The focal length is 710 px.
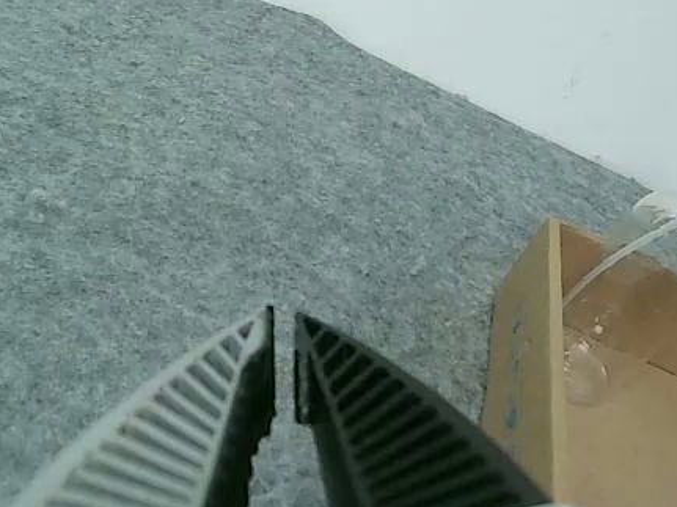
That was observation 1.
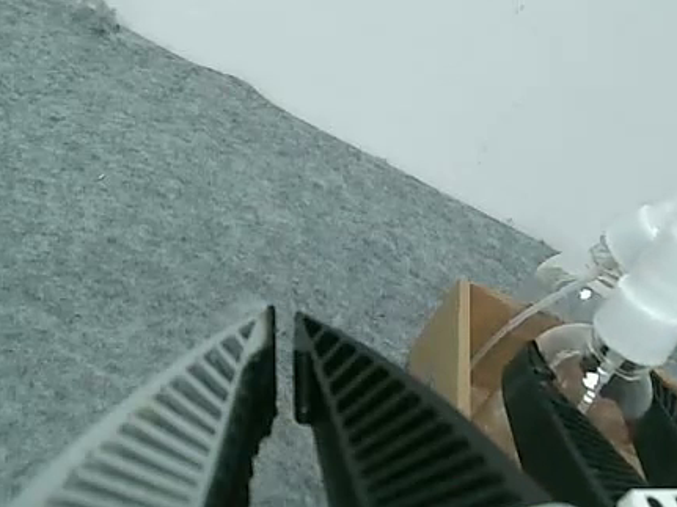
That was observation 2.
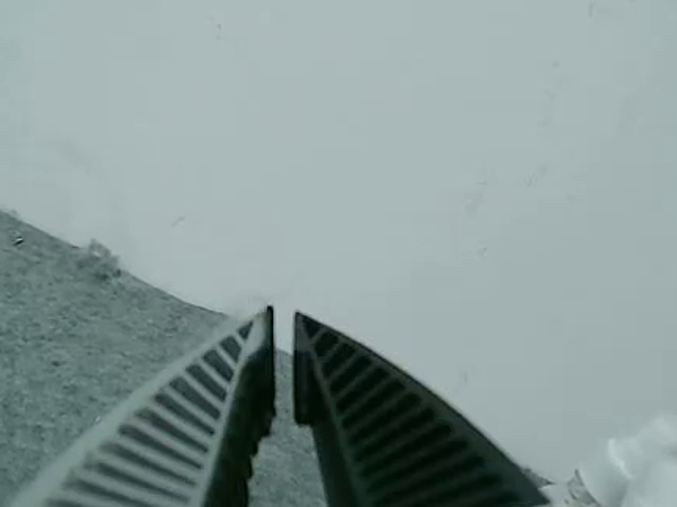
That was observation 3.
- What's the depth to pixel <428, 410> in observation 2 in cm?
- 10.1 centimeters.
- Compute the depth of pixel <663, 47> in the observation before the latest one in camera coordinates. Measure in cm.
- 37.9 centimeters.
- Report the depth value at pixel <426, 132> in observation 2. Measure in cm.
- 44.6 centimeters.
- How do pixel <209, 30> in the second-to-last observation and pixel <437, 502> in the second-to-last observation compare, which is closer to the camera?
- Pixel <437, 502> in the second-to-last observation.
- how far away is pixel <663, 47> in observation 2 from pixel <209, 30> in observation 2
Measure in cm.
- 26.2 centimeters.
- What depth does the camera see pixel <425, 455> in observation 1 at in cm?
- 9.9 centimeters.
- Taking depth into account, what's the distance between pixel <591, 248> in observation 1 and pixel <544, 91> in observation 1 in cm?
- 21.6 centimeters.
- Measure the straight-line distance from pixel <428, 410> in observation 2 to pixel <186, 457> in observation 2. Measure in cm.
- 3.3 centimeters.
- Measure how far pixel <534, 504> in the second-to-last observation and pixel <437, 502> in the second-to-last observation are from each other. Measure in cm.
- 1.1 centimeters.
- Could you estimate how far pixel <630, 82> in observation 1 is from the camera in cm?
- 50.2 centimeters.
